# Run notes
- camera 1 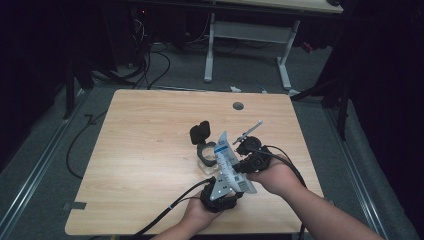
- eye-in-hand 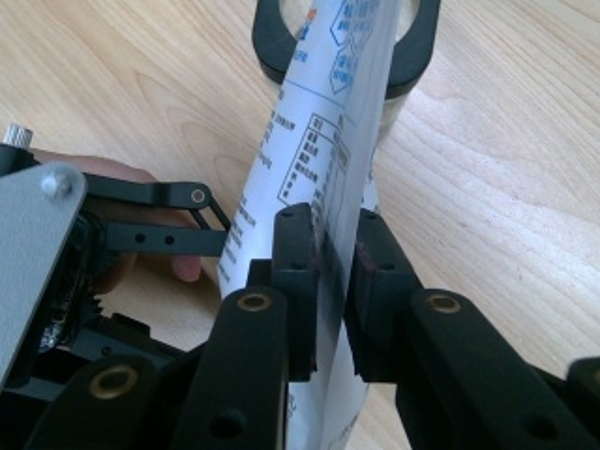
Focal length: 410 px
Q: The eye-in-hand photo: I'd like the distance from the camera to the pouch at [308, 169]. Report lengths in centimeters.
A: 11.9
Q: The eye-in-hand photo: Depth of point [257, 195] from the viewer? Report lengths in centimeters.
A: 13.0
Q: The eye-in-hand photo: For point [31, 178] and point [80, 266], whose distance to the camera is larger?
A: point [80, 266]
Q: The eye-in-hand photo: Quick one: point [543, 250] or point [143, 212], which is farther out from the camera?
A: point [543, 250]
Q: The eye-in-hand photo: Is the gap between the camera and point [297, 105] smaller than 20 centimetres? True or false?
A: True.
